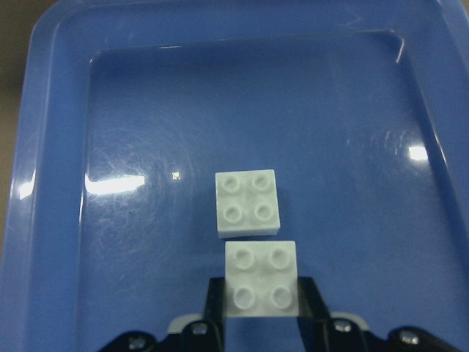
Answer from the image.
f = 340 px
Query: Please determine how far apart the block @ (261, 276) and the blue tray @ (150, 97) are.
Result: Approximately 14 cm.
Query: Tell me how wide the block @ (261, 276) is.
Result: Around 3 cm, I'd say.
